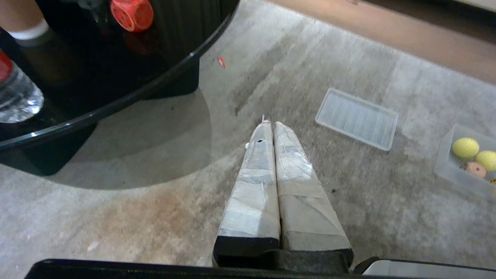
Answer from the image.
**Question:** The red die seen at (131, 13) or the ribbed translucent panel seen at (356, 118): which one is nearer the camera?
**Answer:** The red die

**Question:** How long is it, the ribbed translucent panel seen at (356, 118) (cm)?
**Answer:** 27.3 cm

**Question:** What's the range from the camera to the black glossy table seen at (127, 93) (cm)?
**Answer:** 36.2 cm

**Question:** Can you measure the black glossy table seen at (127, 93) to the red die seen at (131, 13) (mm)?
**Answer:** 148 mm

